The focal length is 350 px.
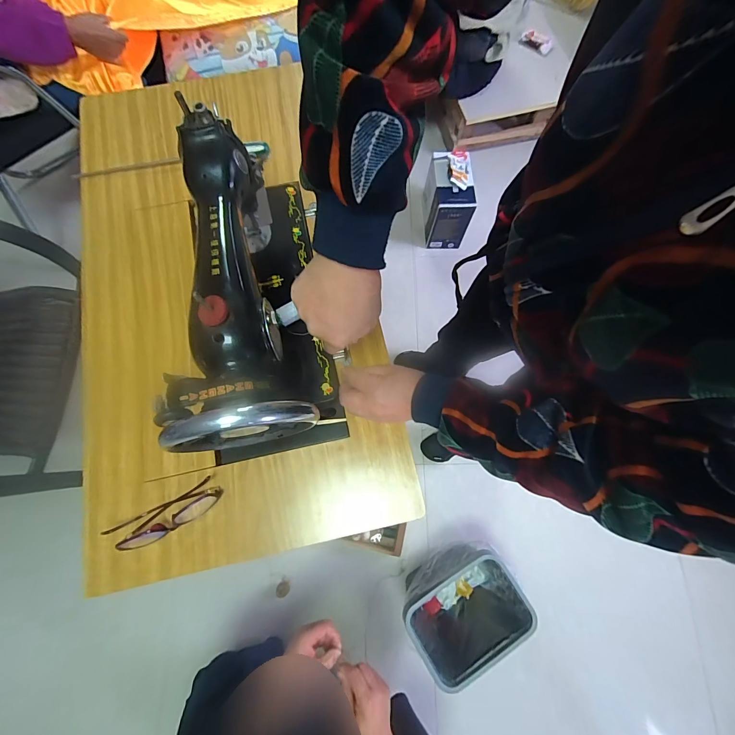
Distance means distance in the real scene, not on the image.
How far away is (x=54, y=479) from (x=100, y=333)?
23.94 inches

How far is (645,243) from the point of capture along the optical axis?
0.566 ft

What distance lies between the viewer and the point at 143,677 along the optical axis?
3.397 ft

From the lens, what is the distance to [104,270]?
519 millimetres

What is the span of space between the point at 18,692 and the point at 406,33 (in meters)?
1.656

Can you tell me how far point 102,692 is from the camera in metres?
0.993

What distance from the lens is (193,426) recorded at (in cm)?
26.3

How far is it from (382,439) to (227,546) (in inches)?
9.19

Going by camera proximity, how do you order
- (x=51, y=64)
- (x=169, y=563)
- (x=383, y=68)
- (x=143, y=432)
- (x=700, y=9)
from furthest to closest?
(x=51, y=64) > (x=143, y=432) > (x=169, y=563) > (x=383, y=68) > (x=700, y=9)

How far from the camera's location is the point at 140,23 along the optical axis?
3.008 feet

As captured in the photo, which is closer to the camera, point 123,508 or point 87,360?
point 123,508

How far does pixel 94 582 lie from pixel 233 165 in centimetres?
50.9

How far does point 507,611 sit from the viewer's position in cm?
85.7

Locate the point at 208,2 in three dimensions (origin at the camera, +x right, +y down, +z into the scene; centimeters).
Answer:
(-50.9, -117.1, 111.4)

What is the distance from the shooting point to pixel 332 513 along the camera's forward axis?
1.450 feet

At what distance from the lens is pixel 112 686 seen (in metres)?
1.011

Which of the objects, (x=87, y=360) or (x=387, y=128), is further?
(x=87, y=360)

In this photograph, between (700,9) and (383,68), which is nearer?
(700,9)

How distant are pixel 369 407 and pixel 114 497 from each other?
348mm

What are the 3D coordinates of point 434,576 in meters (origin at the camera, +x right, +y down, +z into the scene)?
(0.168, 0.519, 0.863)

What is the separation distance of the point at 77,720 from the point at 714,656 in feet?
6.745

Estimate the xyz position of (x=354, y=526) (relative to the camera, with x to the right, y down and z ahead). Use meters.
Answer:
(-0.017, 0.199, 0.435)

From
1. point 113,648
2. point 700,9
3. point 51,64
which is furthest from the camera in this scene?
point 113,648
